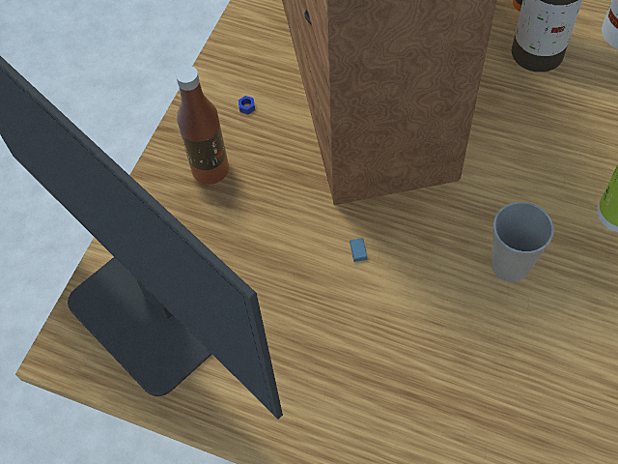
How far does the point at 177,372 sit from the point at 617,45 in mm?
905

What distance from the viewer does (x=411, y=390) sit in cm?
118.7

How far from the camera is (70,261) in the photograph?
2342mm

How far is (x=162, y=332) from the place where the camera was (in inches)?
48.55

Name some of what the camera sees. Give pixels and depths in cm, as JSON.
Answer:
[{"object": "block", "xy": [358, 249], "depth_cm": 128.5}, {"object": "bottle", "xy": [200, 130], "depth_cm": 124.4}]

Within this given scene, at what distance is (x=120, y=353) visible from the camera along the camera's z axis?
4.002 ft

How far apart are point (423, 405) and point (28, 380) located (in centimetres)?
55.4

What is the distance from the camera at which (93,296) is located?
4.153 ft

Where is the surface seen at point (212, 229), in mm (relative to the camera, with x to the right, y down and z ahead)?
(-147, -4, 1325)

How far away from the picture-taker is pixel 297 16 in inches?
52.95

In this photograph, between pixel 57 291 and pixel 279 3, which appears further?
pixel 57 291

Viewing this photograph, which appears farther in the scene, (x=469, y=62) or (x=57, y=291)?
(x=57, y=291)

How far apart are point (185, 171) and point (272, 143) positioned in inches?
5.77

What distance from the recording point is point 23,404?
2.148 meters

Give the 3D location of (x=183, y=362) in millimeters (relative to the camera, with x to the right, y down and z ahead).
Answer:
(-174, 181, 1210)

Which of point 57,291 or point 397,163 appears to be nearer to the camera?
point 397,163

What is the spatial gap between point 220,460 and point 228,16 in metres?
1.063

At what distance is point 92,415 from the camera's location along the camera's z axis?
2.128 m
